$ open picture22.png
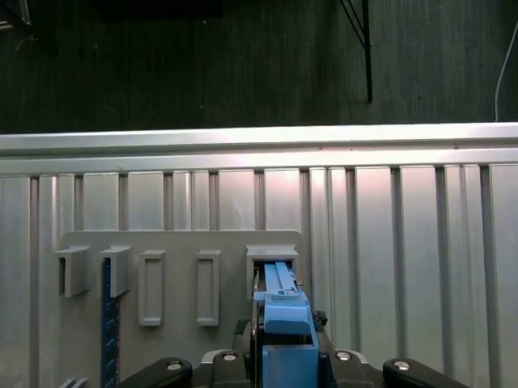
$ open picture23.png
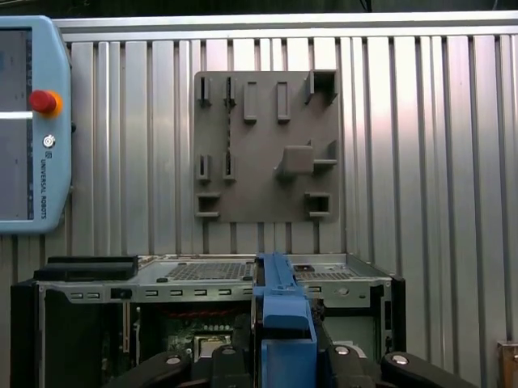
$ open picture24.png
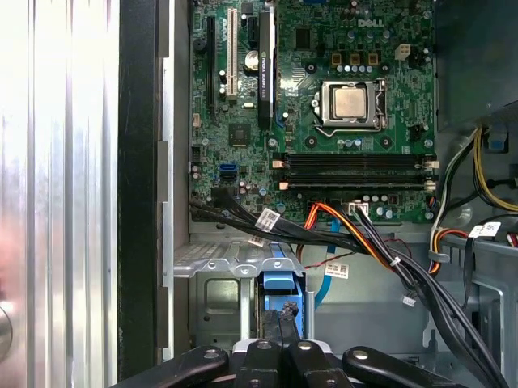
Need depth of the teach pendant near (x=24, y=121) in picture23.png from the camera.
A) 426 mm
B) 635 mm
A
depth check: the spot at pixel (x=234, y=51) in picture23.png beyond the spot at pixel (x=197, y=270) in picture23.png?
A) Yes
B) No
A
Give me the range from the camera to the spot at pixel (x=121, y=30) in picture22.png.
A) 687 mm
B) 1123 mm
B
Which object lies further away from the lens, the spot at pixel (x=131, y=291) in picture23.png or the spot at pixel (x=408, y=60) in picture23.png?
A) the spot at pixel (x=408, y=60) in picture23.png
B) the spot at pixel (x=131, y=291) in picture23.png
A
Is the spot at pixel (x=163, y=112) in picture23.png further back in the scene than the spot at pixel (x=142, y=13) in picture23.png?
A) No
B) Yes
A
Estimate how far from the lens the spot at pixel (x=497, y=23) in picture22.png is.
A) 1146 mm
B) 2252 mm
A
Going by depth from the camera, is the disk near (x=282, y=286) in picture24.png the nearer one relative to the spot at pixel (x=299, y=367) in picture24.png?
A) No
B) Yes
A
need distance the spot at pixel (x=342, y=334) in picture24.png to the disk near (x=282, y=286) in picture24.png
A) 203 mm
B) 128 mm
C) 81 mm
A
